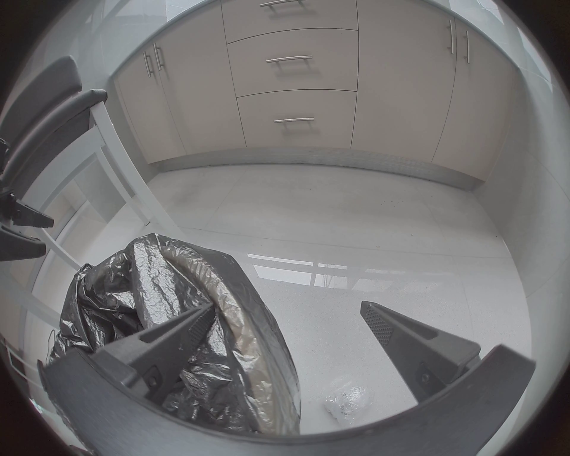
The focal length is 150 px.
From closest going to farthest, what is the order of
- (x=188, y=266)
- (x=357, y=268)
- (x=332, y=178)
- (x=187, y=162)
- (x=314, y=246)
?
(x=188, y=266) < (x=357, y=268) < (x=314, y=246) < (x=332, y=178) < (x=187, y=162)

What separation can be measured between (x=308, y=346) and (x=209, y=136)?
2.828ft

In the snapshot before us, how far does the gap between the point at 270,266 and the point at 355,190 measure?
16.60 inches

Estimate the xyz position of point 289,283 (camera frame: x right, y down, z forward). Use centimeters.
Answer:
(1.0, 12.5, 33.4)

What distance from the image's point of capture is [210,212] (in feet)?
1.736

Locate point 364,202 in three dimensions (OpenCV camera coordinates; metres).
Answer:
(0.278, -0.090, 0.496)

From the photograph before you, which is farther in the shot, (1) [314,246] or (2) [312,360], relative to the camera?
(1) [314,246]

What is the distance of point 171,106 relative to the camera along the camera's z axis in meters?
0.503

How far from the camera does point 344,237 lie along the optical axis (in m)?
0.406

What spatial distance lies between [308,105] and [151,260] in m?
0.627

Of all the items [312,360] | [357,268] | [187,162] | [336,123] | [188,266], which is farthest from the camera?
[187,162]

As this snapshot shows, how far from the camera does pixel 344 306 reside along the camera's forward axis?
11.30 inches

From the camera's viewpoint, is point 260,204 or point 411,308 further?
point 260,204

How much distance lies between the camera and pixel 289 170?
68.1 centimetres

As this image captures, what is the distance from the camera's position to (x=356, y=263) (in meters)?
0.351

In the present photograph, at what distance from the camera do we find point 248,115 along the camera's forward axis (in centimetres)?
52.7

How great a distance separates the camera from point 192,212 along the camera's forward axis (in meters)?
0.544

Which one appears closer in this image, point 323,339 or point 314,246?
point 323,339

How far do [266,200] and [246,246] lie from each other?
200 mm

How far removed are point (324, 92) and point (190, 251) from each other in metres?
0.616

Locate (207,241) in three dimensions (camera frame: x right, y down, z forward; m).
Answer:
(-0.236, 0.040, 0.437)

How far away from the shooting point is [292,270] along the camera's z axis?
356 millimetres

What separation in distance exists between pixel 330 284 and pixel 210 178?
72.9cm
